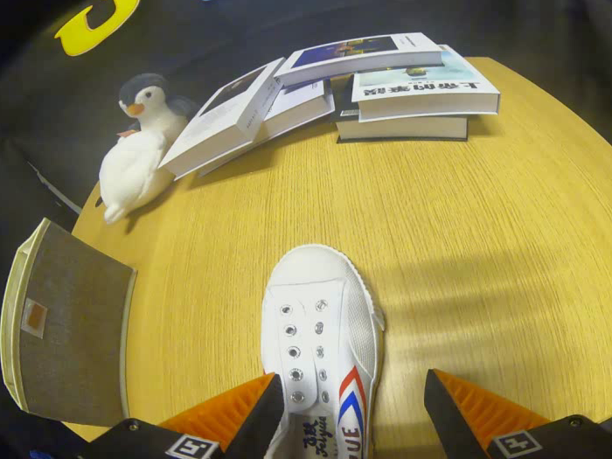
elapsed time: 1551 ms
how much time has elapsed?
1551 ms have elapsed.
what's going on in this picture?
a gripper is reaching toward a white sneaker on a wooden table, with some stacked books, a penguin toy and a fabric bin around it.
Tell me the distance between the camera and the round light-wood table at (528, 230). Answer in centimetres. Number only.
20.6
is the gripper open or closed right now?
it's open
